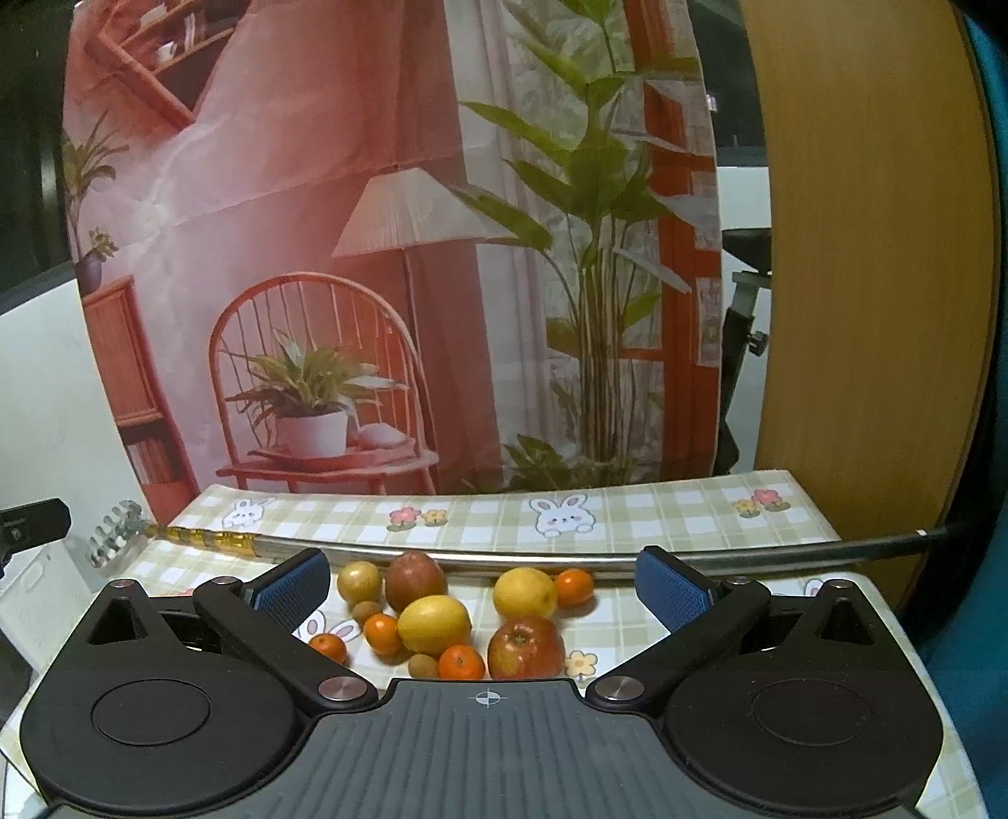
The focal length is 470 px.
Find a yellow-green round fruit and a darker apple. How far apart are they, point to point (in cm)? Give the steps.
Yellow-green round fruit: at (360, 581), depth ~ 44.5 cm
Darker apple: at (416, 579), depth ~ 42.3 cm
Difference across the image ~ 6.2 cm
Depth difference = 44.5 - 42.3 = 2.2 cm
Distance = sqrt(difference across the image**2 + depth difference**2) = sqrt(6.2**2 + 2.2**2) = 6.6 cm
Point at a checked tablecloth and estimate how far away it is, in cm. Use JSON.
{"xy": [662, 510], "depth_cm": 54.6}
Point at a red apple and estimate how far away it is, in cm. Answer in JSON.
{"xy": [525, 647], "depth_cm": 33.0}
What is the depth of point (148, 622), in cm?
6.3
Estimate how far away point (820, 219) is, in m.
0.408
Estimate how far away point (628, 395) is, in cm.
75.5
